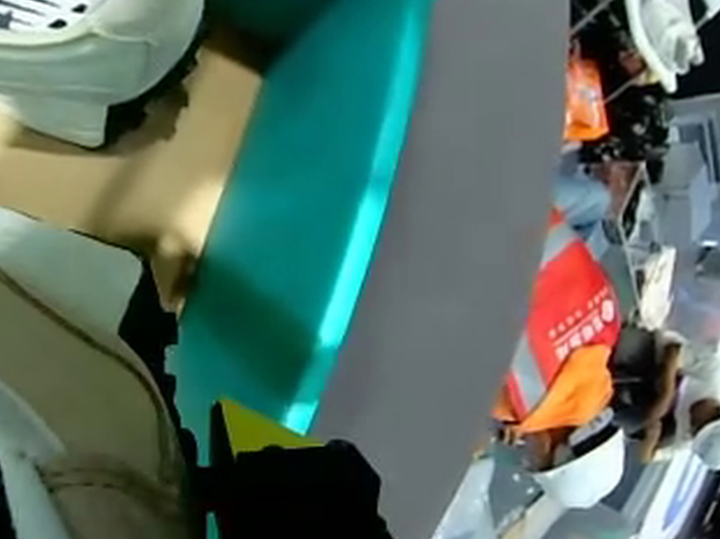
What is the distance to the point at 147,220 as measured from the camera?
22.7 cm

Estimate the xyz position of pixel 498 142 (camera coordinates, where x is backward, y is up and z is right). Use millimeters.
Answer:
(-371, 94, 115)

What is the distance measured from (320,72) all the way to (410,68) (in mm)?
58

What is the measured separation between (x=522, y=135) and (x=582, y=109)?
148.0 cm

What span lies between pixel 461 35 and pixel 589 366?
769 mm

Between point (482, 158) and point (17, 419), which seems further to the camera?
point (482, 158)

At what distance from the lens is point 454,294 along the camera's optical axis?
35.9cm

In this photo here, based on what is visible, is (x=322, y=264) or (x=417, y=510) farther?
(x=417, y=510)

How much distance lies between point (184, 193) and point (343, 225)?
0.129 meters

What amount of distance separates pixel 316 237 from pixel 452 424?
0.280m

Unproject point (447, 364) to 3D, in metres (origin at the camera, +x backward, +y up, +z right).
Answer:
(-0.366, -0.071, 0.070)

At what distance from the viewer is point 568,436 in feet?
2.941

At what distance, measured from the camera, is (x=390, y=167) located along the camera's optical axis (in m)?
0.142

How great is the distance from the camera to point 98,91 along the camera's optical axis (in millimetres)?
153

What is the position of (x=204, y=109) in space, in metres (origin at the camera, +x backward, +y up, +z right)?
(-0.237, 0.084, -0.078)

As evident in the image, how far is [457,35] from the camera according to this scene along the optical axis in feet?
1.118

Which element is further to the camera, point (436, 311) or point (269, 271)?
point (436, 311)

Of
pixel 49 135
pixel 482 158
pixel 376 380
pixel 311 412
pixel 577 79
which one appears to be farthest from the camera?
pixel 577 79

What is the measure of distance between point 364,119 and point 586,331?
0.915 meters

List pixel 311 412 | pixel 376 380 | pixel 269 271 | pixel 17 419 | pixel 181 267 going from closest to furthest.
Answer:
pixel 17 419
pixel 311 412
pixel 269 271
pixel 181 267
pixel 376 380

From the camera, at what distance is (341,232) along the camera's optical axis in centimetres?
14.3

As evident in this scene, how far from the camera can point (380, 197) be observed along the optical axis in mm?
141

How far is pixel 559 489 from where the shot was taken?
0.876m
